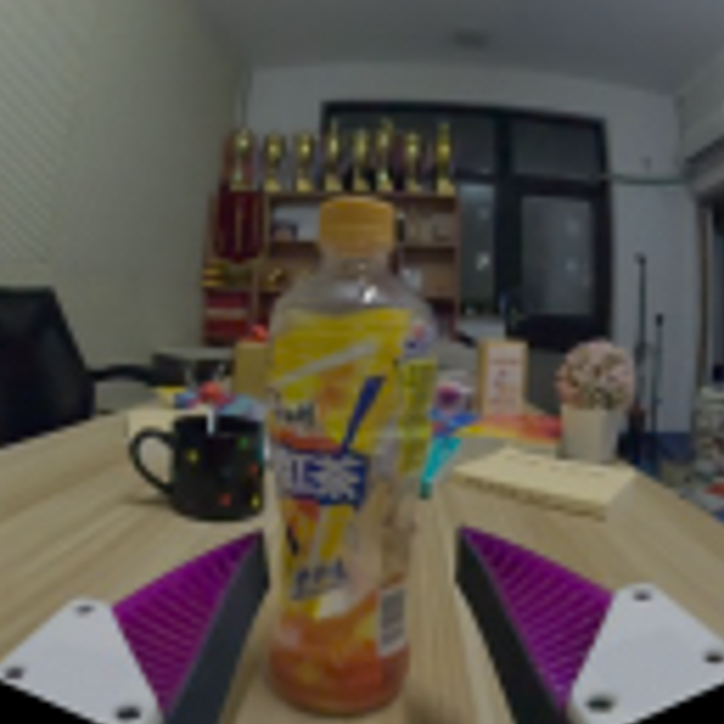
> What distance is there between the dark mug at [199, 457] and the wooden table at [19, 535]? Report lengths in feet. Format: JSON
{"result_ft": 0.6}
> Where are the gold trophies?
On top of the shelving unit
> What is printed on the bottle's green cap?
The bottle's cap is orange-yellow, not green, and no print can be made out on it.
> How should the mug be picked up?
By its handle, keeping it upright
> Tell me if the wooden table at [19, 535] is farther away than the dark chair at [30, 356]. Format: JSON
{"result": false}
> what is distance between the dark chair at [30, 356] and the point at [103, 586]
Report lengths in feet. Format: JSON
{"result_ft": 4.8}
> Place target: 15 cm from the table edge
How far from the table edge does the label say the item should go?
15 cm
